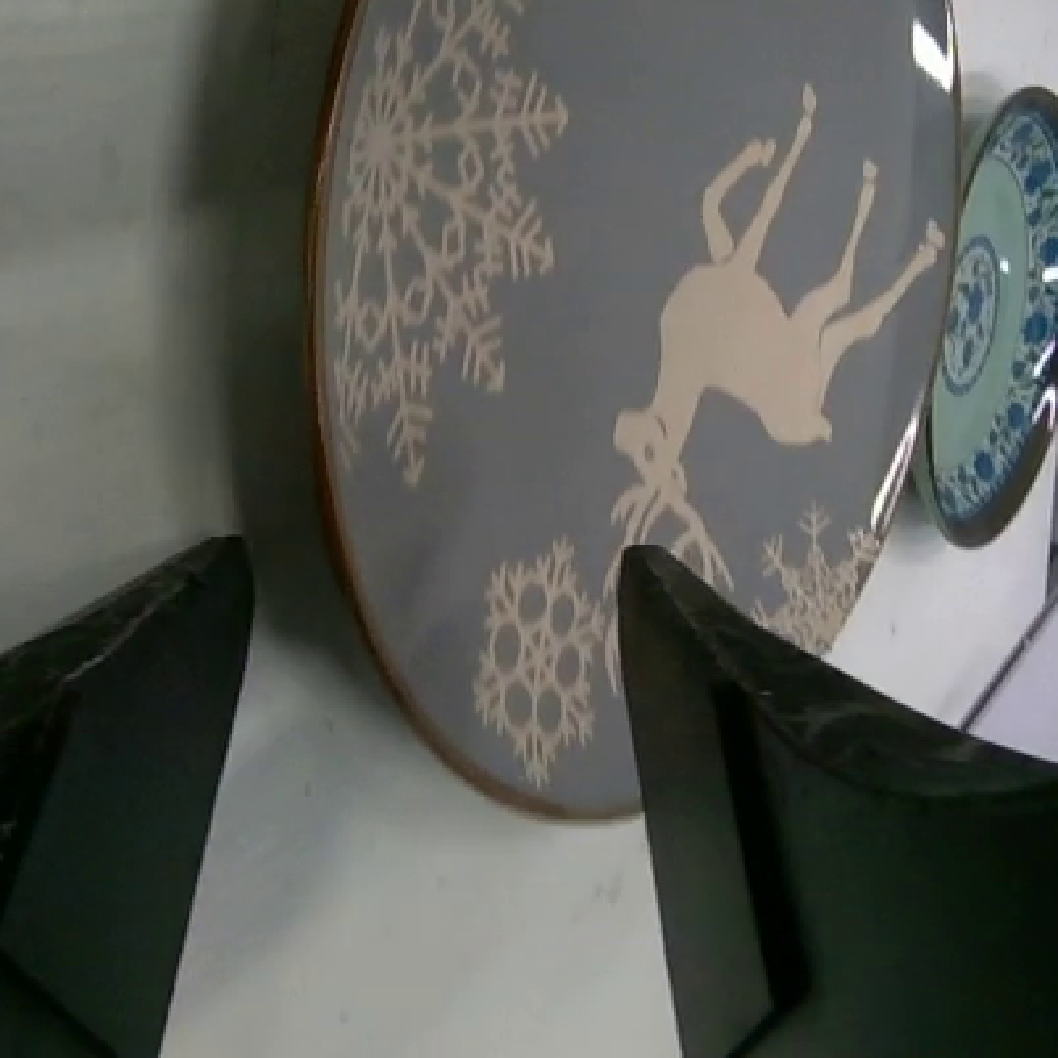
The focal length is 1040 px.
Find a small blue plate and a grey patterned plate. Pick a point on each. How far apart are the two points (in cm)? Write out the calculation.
Small blue plate: pixel (1019, 275), depth ≈ 38.2 cm
Grey patterned plate: pixel (638, 177), depth ≈ 19.7 cm
Difference across the image ≈ 17.4 cm
Depth difference = 38.2 − 19.7 = 18.5 cm
Distance = √(difference across the image² + depth difference²) = √(17.4² + 18.5²) = 25.4 cm
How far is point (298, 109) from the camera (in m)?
0.147
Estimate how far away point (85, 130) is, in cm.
12.5
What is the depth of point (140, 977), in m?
0.103
